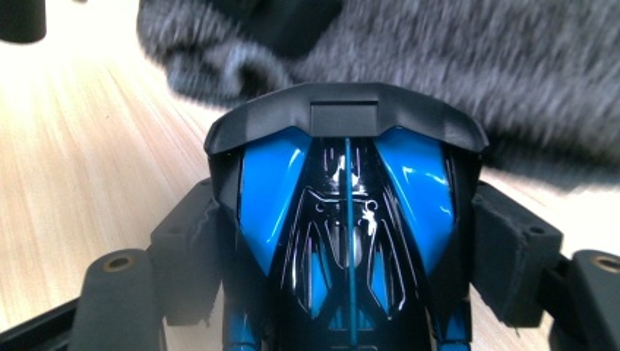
<question>Who's farther from the camera here, point 84,32 or point 356,255?</question>
<answer>point 84,32</answer>
<question>Depth-wise, which is further back, point 278,158 or point 167,149?</question>
<answer>point 167,149</answer>
<question>what is distance of point 255,110 to the camera
Use mm. Number only.</question>
<answer>75</answer>
<question>What's the depth of point 34,27 in this frame in mm? Number only.</question>
<answer>139</answer>
